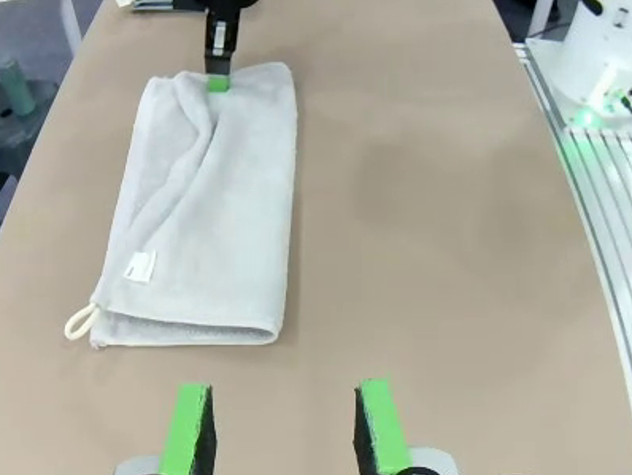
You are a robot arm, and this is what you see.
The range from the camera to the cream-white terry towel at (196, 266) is 51.6 centimeters.
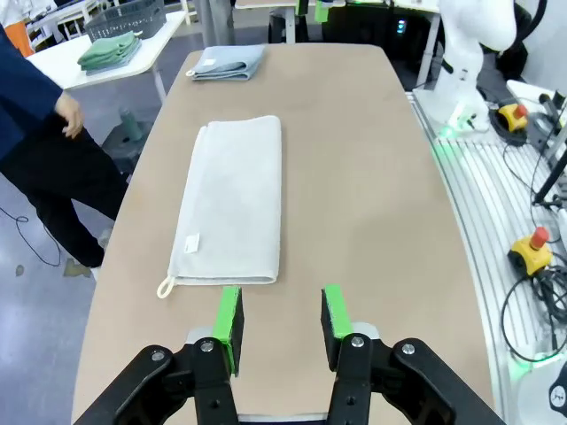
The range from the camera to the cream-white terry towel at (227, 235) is 49.9 centimeters.
